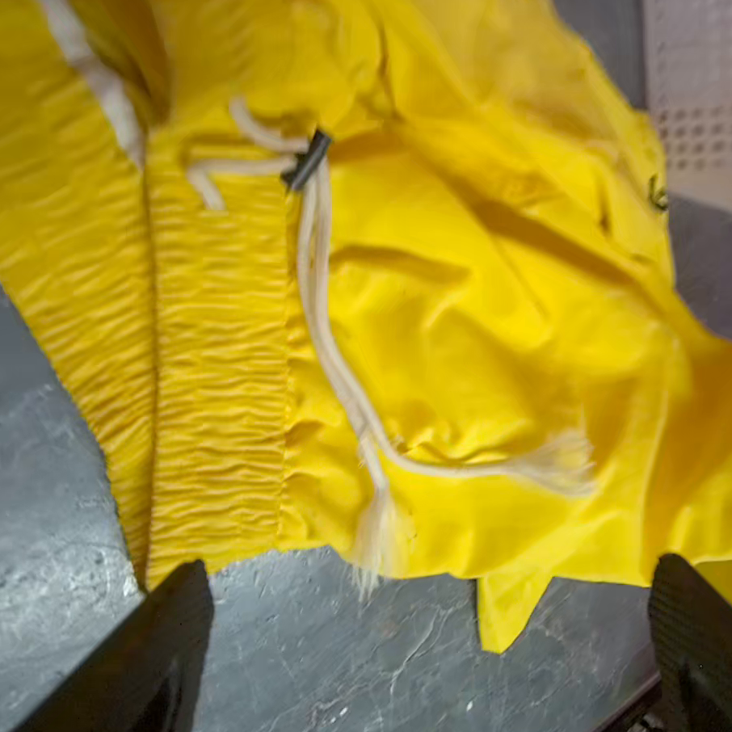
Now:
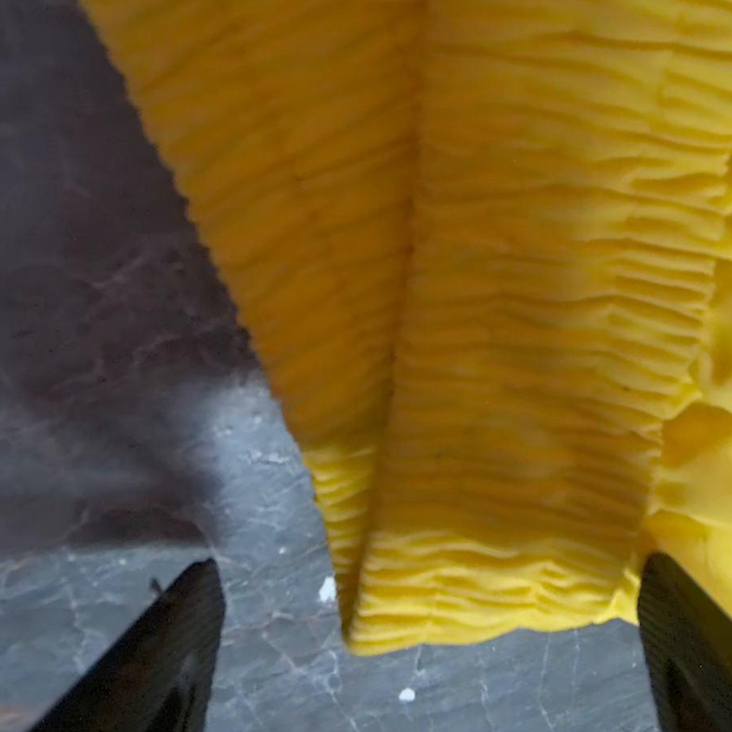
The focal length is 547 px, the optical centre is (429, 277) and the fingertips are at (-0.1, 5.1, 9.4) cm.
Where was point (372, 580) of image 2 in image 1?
[155, 536]
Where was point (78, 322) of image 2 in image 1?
out of view
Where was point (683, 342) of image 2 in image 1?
[280, 392]
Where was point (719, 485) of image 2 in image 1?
[313, 452]
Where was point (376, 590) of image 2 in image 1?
[157, 542]
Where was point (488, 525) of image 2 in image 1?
[209, 494]
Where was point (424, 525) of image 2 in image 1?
[178, 499]
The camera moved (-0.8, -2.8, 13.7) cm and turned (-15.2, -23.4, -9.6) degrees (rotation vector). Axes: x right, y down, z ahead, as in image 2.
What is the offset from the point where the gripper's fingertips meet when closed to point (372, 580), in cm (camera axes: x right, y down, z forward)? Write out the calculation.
Match in image 1: (155, 536)
Lens distortion: small
With the camera's turn undone = (155, 536) rotated by (15.2, 23.4, 9.6) degrees = (387, 333)
Shift in y = 333 - 580 = -247 px
Pixels from centre = 333 - 277 = 56 px
Depth = (focal length * move down - pixels from centre * move ahead) / shift = (547 * (-2.8) - 56 * 13.7) / (-247) = (-1531.6 - 767.2) / (-247) = -2298.8 / (-247) = 9.3 cm
Right of the camera ~ -1.0 cm
Down from the camera ~ 4.8 cm
Offset = (right, down, depth) - fingertips = (-1.0, 4.8, 9.3) - (-0.1, 5.1, 9.4) = (-0.9, -0.3, -0.1) cm
Is that point where the fingertips would close? yes
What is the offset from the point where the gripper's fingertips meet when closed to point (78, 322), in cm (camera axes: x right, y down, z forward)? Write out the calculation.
Match in image 1: out of view, so can't triangulate
Estimated depth ~ 8.2 cm
Right of the camera = (x - centre x) * depth / focal length = (78 - 429) * 8.2 / 547 = -5.3 cm
Down from the camera = (y - centre y) * depth / focal length = (322 - 277) * 8.2 / 547 = 0.7 cm
Offset = (right, down, depth) - fingertips = (-5.3, 0.7, 8.2) - (-0.1, 5.1, 9.4) = (-5.2, -4.4, -1.2) cm
Is that point where the fingertips would close? no
